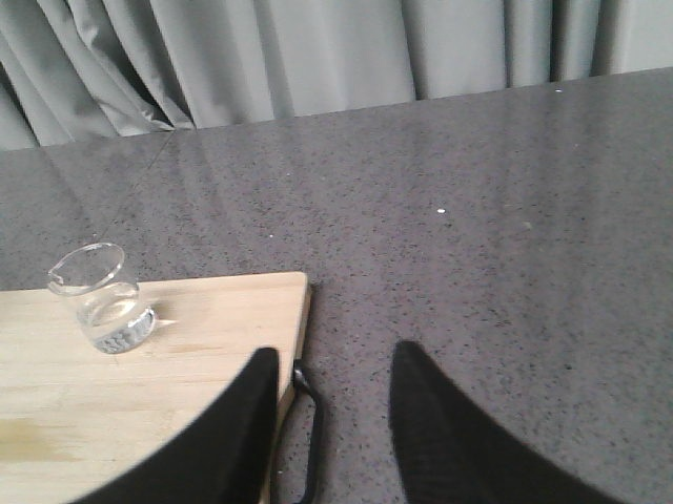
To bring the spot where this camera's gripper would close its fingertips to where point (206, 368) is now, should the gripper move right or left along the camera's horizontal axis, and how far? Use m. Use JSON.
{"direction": "left", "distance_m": 0.085}

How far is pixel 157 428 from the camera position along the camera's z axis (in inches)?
11.66

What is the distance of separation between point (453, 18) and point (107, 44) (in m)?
0.404

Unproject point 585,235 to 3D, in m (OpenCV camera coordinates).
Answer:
(0.188, -0.004, 0.397)

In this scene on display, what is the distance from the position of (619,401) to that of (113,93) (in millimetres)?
642

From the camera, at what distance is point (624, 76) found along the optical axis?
1.987ft

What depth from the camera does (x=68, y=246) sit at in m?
0.503

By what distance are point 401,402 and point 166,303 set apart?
1.032 ft

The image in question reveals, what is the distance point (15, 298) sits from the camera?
0.418 metres

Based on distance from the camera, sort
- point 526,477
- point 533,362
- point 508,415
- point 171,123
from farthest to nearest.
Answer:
point 171,123
point 533,362
point 508,415
point 526,477

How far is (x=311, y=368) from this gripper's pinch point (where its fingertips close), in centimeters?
22.6

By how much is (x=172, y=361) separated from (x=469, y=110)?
43.5 centimetres

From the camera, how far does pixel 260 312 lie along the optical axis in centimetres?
35.9

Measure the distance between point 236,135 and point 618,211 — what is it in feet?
1.434

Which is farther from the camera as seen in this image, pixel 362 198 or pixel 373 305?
pixel 362 198

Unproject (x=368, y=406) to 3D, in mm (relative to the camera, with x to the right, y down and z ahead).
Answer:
(17, 99, 307)

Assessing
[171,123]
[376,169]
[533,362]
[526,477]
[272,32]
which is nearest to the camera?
[526,477]

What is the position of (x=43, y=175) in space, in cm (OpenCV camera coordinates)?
(-36.5, -8.0, 64.0)

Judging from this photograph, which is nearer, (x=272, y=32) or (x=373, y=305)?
(x=373, y=305)

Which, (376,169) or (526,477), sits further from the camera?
(376,169)

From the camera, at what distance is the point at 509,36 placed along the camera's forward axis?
0.605 meters

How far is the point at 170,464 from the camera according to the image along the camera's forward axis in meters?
0.070

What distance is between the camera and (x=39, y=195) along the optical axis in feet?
1.960

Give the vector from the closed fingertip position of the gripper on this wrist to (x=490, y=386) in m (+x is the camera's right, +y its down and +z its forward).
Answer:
(0.088, 0.054, 0.187)

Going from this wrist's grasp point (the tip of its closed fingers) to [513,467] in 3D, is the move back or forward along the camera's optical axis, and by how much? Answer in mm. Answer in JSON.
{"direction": "back", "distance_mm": 47}

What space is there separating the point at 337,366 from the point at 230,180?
0.965 ft

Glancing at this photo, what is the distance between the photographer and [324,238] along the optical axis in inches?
17.61
